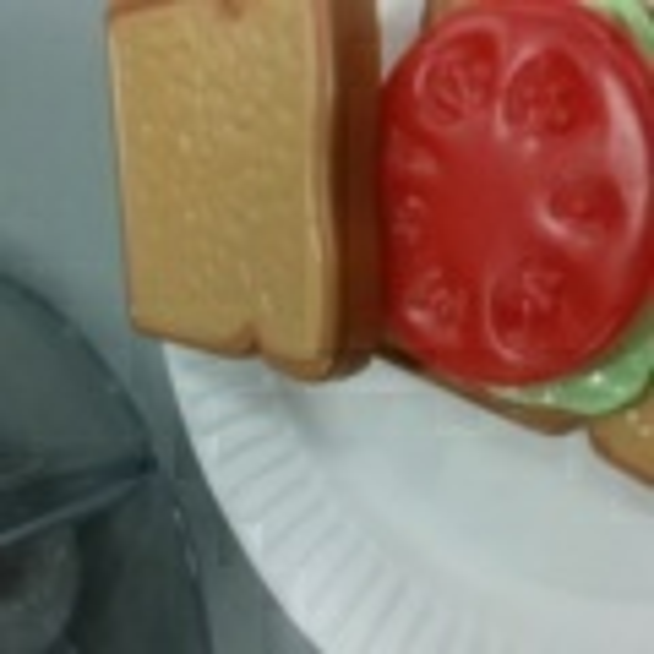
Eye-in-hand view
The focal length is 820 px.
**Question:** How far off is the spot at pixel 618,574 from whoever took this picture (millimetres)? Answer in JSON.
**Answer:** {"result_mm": 173}

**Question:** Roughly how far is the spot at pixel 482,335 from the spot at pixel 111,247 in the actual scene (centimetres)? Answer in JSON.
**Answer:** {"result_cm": 15.7}

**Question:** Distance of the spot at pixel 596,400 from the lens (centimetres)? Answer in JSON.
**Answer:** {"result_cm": 15.0}

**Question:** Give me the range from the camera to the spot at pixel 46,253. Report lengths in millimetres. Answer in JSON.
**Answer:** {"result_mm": 289}

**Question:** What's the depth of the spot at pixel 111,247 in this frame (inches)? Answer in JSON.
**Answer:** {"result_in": 10.6}

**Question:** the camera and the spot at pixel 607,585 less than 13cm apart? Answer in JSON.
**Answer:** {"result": false}

